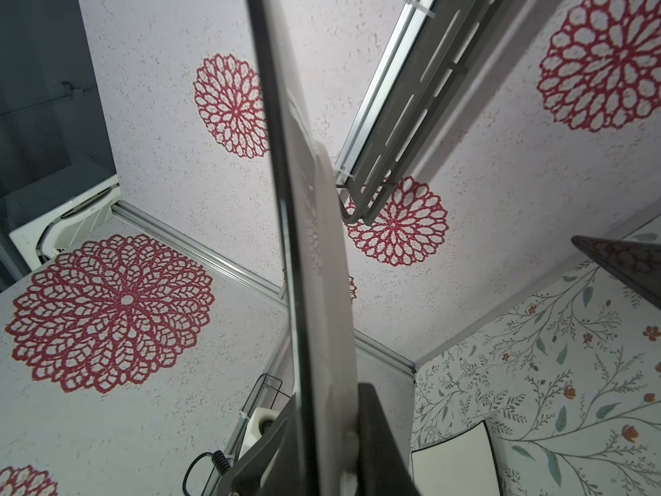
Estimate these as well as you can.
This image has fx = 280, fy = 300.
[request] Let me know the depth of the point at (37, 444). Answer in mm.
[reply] 499 mm.
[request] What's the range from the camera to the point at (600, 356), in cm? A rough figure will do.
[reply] It's 35 cm away.
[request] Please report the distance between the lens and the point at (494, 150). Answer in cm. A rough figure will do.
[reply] The camera is 43 cm from the point at (494, 150).
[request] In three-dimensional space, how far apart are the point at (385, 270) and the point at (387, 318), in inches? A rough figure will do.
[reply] Roughly 7 in in a straight line.
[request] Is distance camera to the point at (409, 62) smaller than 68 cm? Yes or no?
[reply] Yes.
